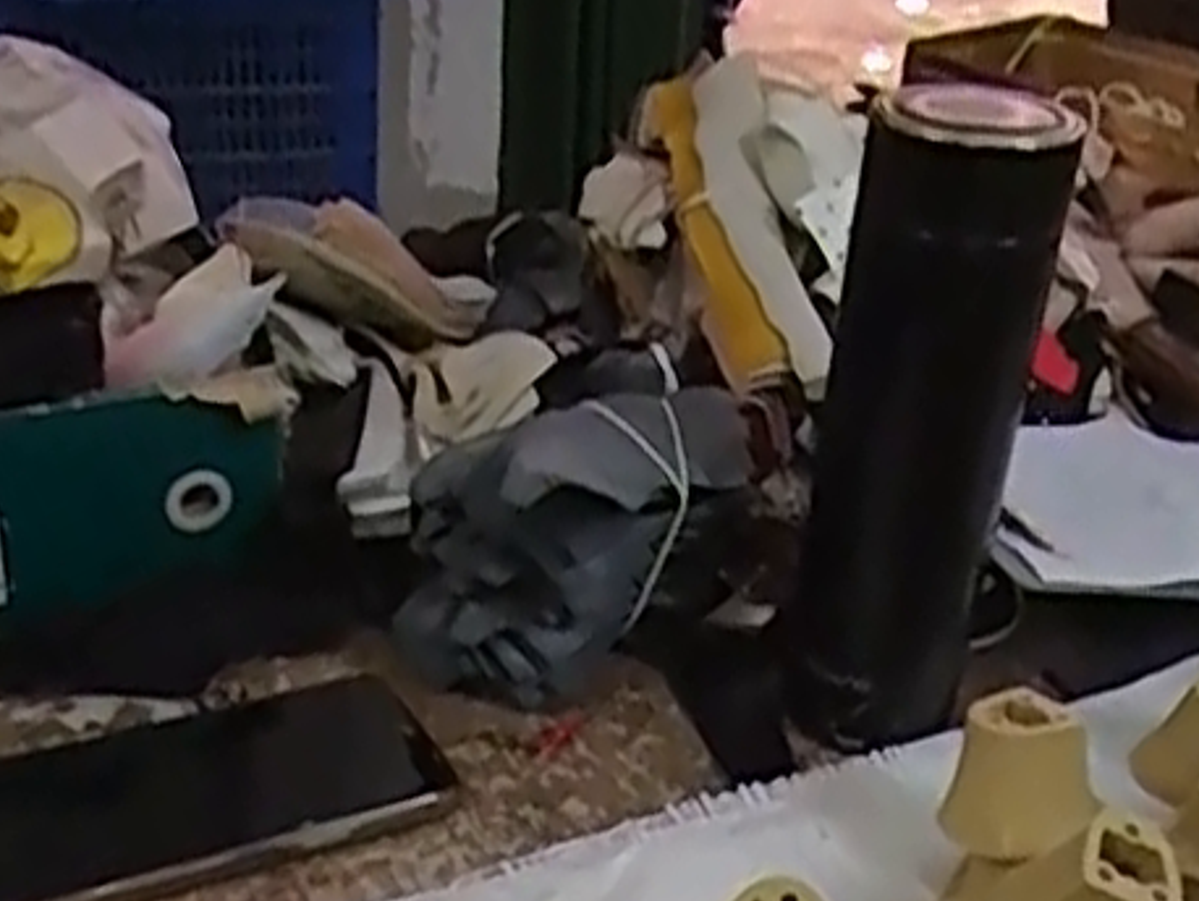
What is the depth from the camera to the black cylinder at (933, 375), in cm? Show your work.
Opposite edges: (979, 84), (865, 750)
Real size across the line of sight ≈ 22.7 cm
Apparent size = √((979 - 865)² + (750 - 84)²) = 676 px
Focal length ≈ 1560 px
Distance = focal length · real size / apparent size = 1560 · 22.7 / 676 = 52.4 cm
